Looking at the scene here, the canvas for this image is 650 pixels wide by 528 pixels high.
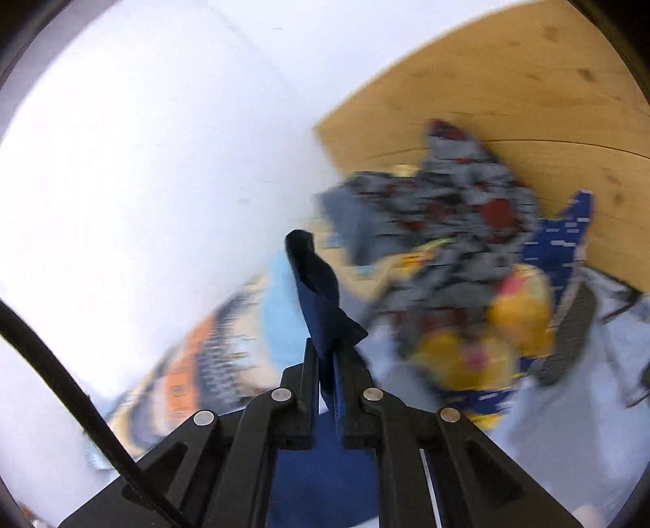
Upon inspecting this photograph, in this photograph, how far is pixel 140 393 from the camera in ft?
2.513

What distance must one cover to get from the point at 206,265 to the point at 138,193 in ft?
1.507

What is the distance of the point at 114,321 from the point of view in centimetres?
95.7

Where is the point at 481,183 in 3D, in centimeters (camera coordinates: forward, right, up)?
(29.2, 23.6, 13.8)

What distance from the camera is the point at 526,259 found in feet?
0.791

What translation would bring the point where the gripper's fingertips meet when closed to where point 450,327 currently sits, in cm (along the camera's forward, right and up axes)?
(16.0, 16.7, -2.8)

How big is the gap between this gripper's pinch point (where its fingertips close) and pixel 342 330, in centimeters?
2.1

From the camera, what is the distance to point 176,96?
71.7 cm

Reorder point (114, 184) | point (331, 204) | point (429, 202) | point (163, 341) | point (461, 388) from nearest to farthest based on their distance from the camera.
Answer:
point (461, 388), point (429, 202), point (331, 204), point (114, 184), point (163, 341)

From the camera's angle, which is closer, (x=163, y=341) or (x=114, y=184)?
(x=114, y=184)

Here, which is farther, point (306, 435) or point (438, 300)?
point (438, 300)

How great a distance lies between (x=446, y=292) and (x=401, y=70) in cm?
42.5

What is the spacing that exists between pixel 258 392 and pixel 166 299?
772 mm

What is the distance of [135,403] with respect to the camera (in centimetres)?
68.0

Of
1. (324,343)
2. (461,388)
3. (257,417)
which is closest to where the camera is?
(257,417)

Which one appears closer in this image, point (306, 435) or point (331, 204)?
point (306, 435)

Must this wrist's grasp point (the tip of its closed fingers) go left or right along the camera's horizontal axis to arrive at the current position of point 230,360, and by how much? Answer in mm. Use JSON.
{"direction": "left", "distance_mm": 215}

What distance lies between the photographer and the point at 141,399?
67.5 cm

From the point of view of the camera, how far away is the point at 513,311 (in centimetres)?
22.8

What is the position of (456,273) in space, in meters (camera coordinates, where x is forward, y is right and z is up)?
(0.307, 0.185, 0.007)

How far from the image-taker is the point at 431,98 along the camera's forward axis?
34.2cm

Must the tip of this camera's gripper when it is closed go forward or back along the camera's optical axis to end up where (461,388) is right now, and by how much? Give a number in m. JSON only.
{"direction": "forward", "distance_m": 0.123}

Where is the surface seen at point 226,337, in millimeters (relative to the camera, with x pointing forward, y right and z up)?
(602, -242, -153)

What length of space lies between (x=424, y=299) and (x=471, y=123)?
312 mm

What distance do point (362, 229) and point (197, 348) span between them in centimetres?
66.3

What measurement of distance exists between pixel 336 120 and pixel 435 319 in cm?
73.8

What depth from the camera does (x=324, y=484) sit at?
11.13 inches
